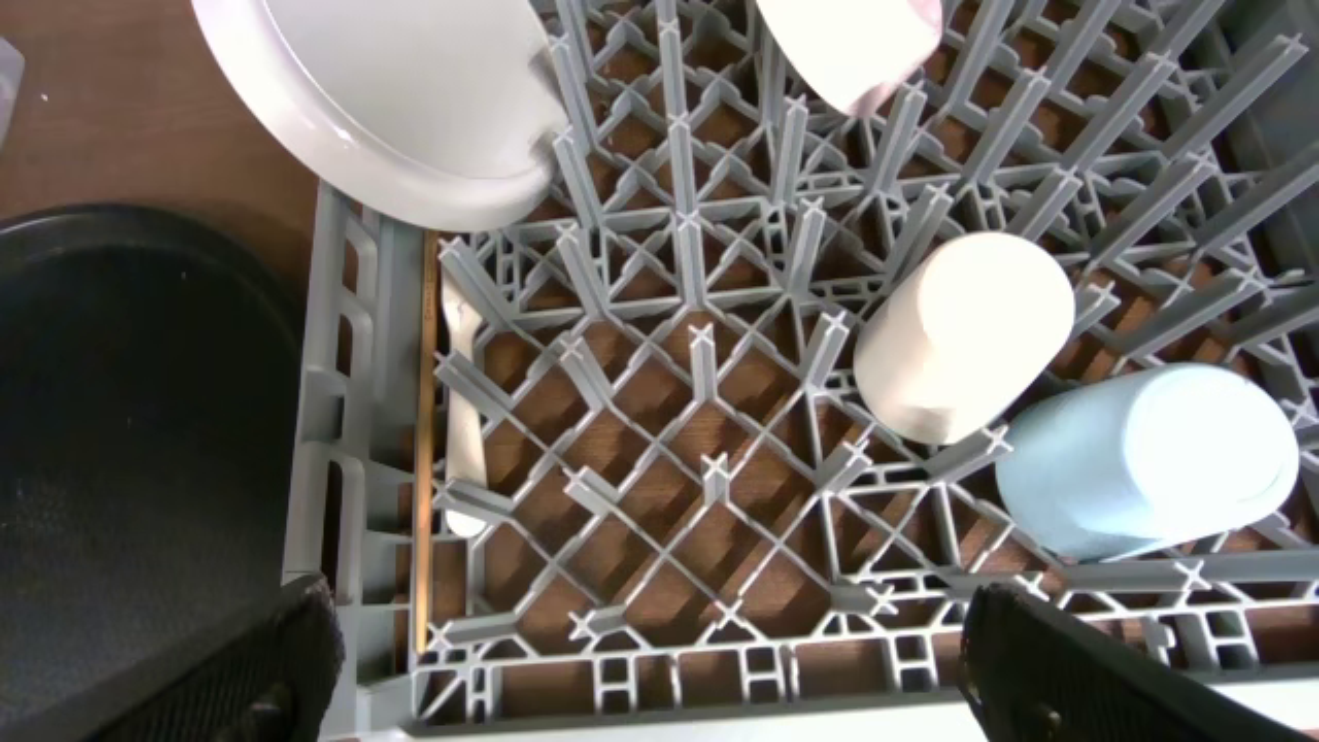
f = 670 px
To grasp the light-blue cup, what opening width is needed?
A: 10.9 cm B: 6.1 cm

B

